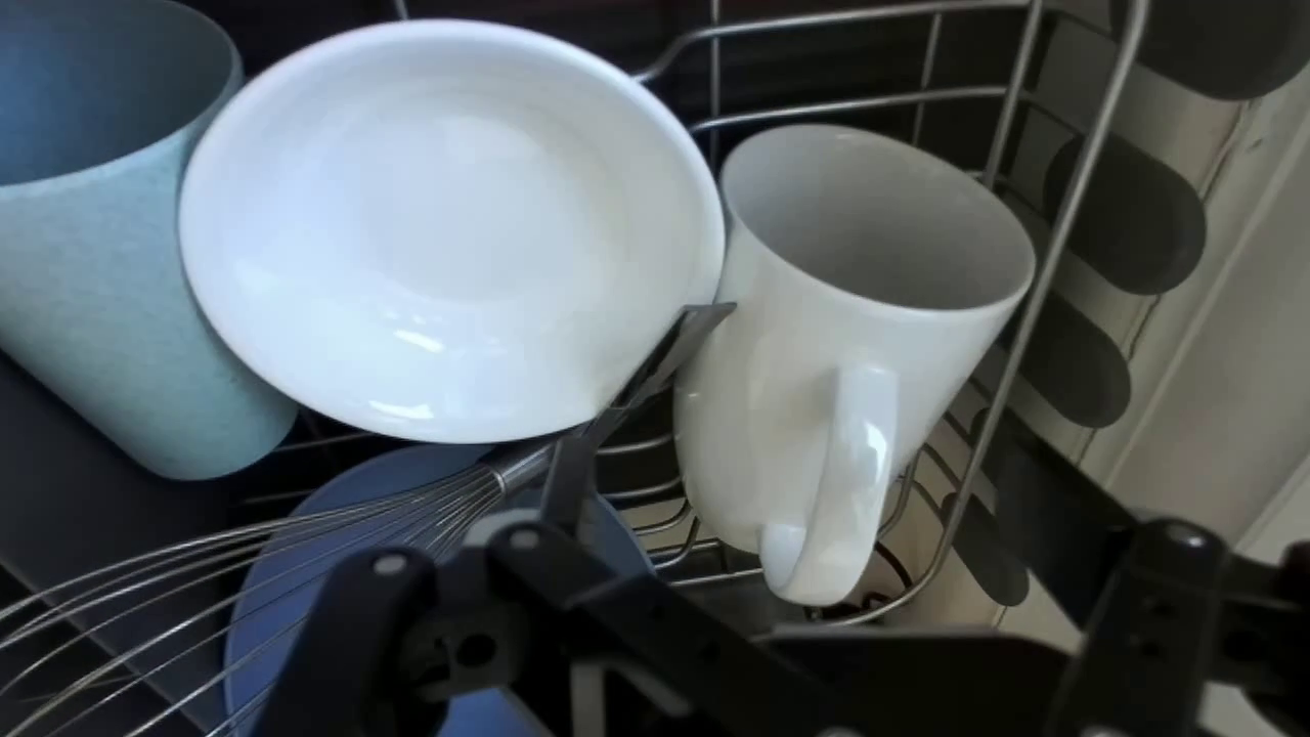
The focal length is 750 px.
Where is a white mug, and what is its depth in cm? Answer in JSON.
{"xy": [840, 349], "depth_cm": 20.0}
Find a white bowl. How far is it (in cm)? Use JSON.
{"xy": [452, 227], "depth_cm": 21.4}
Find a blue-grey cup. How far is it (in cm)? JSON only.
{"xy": [92, 206], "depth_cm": 16.1}
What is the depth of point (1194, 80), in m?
0.195
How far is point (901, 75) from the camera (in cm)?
25.5
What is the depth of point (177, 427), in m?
0.227
